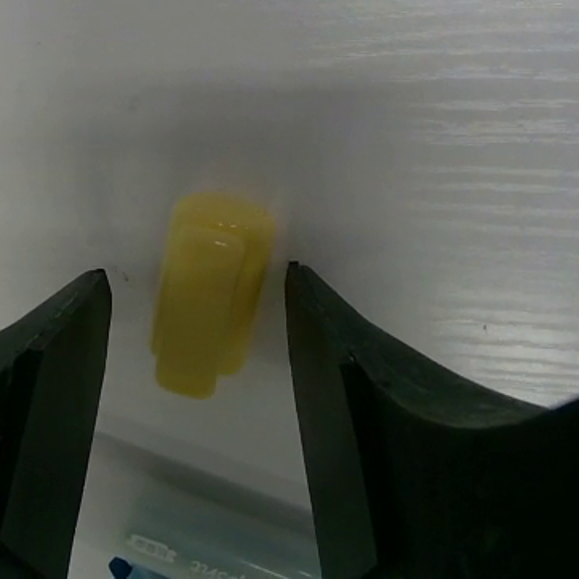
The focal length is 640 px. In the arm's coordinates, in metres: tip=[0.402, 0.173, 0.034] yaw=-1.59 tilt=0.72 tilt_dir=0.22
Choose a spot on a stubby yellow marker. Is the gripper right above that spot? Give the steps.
Stubby yellow marker: at (221, 234)
Going straight down, the gripper lands at: (197, 281)
Gap right in the picture ≈ 0.007 m
Gap up in the picture ≈ 0.013 m
Picture right, in the arm's axes = (cos(yaw), sin(yaw)) = (cos(-1.59), sin(-1.59)) = (-0.019, -1.000)
Picture up, in the arm's axes = (-sin(yaw), cos(yaw)) = (1.000, -0.019)
Move = gap right × picture right + gap up × picture up = 0.007 × (-0.019, -1.000) + 0.013 × (1.000, -0.019) = (0.013, -0.007) m
Goal = tip + move = (0.402, 0.173) + (0.013, -0.007) = (0.415, 0.166) m
Distance to move = √(0.013² + (-0.007)²) = 0.015 m
Lined up (within 0.02 m)? 0.015 < 0.02, so yes
